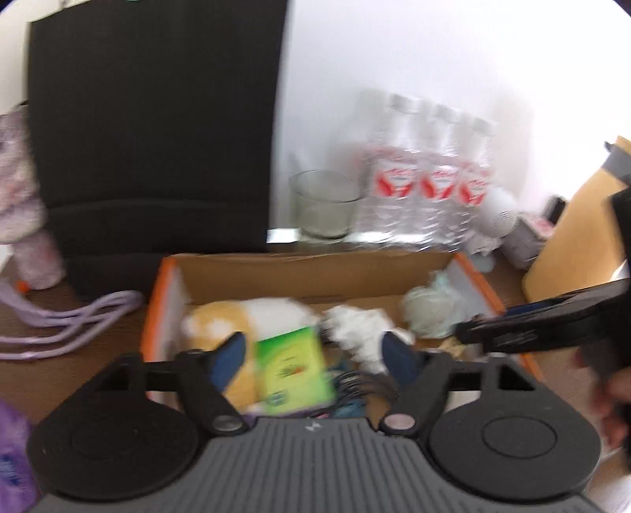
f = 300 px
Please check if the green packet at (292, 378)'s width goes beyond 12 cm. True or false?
false
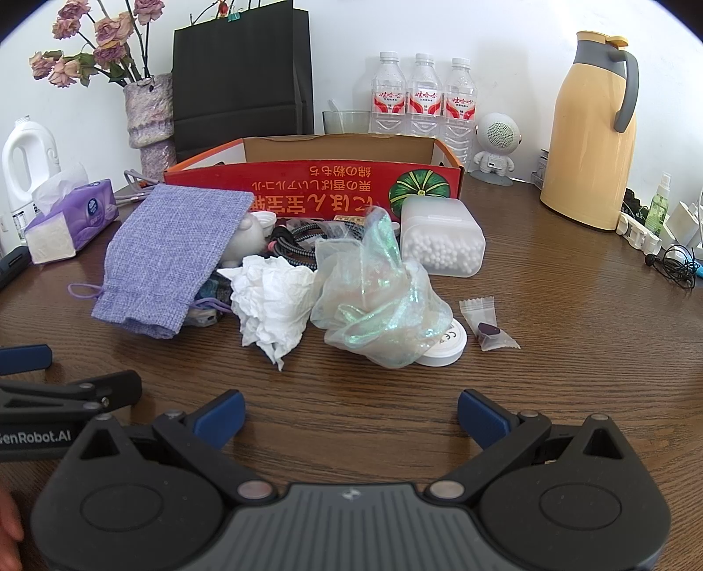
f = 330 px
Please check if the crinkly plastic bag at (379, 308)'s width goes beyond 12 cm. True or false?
false
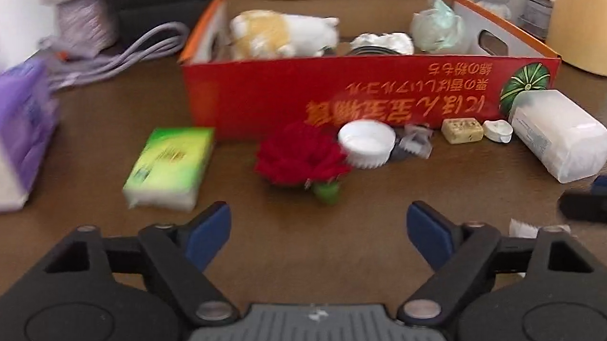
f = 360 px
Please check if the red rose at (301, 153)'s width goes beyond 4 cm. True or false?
true
